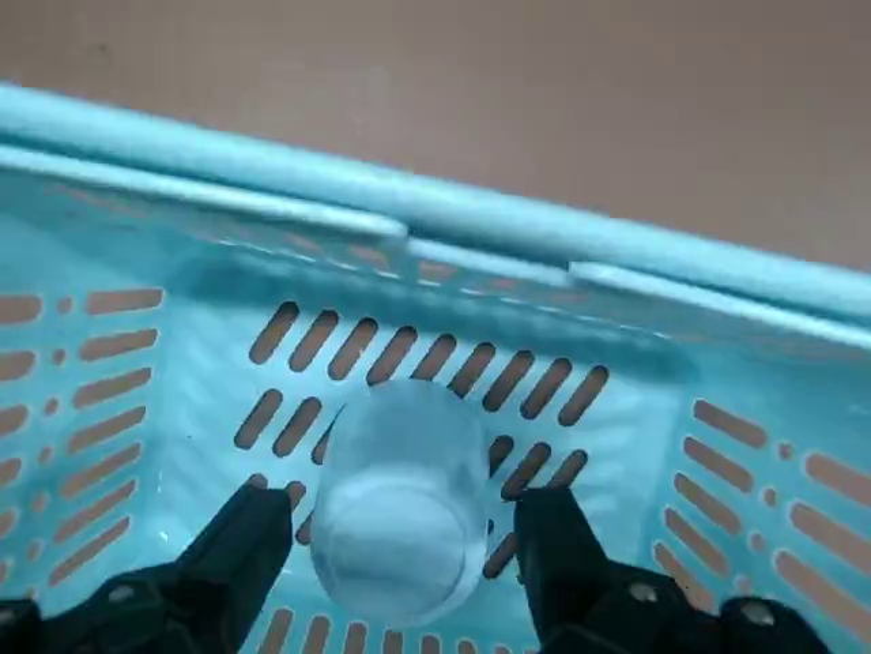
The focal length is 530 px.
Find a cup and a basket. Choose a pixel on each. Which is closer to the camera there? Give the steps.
Cup: pixel (400, 507), depth ≈ 15.8 cm
Basket: pixel (451, 225), depth ≈ 9.0 cm
Comparison: 9.0 < 15.8
Closer: basket
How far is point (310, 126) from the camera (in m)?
0.231
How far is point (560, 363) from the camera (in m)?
0.245
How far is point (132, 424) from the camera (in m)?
0.220
